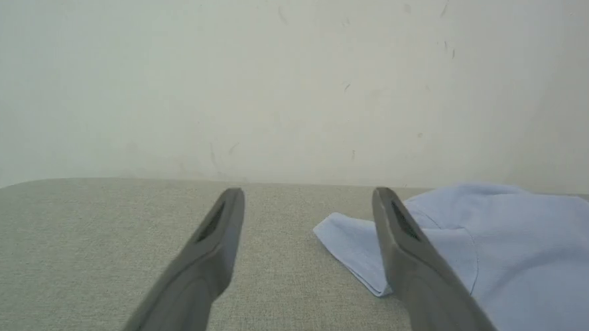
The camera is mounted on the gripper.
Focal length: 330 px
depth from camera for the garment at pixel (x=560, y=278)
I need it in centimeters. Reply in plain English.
The garment at pixel (x=560, y=278) is at a depth of 23.6cm.
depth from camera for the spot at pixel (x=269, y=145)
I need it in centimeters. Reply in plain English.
The spot at pixel (x=269, y=145) is at a depth of 62.3cm.
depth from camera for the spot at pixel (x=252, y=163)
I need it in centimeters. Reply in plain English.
The spot at pixel (x=252, y=163) is at a depth of 63.9cm.
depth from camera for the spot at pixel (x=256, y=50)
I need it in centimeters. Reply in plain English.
The spot at pixel (x=256, y=50) is at a depth of 54.2cm.
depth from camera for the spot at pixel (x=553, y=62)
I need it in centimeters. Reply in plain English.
The spot at pixel (x=553, y=62) is at a depth of 55.9cm.
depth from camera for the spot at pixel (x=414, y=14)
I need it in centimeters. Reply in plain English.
The spot at pixel (x=414, y=14) is at a depth of 51.8cm.
